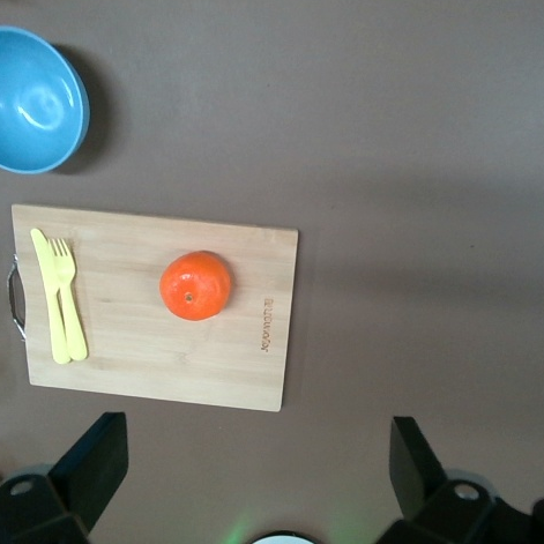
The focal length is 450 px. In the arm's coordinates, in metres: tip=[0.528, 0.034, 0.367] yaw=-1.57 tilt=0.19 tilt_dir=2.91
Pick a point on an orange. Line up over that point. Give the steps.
Orange: at (195, 284)
Where the gripper would land: (291, 243)
Offset right in the picture ≈ -0.100 m
Offset up in the picture ≈ -0.032 m
Picture right, in the arm's axes = (cos(yaw), sin(yaw)) = (cos(-1.57), sin(-1.57)) = (0.001, -1.000)
Picture up, in the arm's axes = (-sin(yaw), cos(yaw)) = (1.000, 0.001)
Move = offset right * picture right + offset up * picture up = -0.100 * (0.001, -1.000) + (-0.032) * (1.000, 0.001) = (-0.032, 0.100) m
New position = tip + move = (0.528, 0.034) + (-0.032, 0.100) = (0.496, 0.134) m
Length of the move = sqrt((-0.032)^2 + 0.100^2) = 0.105 m
Lined up to begin with (within 0.02 m)? 0.105 >= 0.02, so no
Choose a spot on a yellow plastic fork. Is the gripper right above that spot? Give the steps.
Yellow plastic fork: at (61, 254)
Where the gripper would land: (291, 243)
Offset right in the picture ≈ -0.269 m
Offset up in the picture ≈ -0.009 m
Picture right, in the arm's axes = (cos(yaw), sin(yaw)) = (cos(-1.57), sin(-1.57)) = (0.001, -1.000)
Picture up, in the arm's axes = (-sin(yaw), cos(yaw)) = (1.000, 0.001)
Move = offset right * picture right + offset up * picture up = -0.269 * (0.001, -1.000) + (-0.009) * (1.000, 0.001) = (-0.009, 0.269) m
New position = tip + move = (0.528, 0.034) + (-0.009, 0.269) = (0.519, 0.303) m
Length of the move = sqrt((-0.009)^2 + 0.269^2) = 0.269 m
Lined up (within 0.02 m)? 0.269 >= 0.02, so no
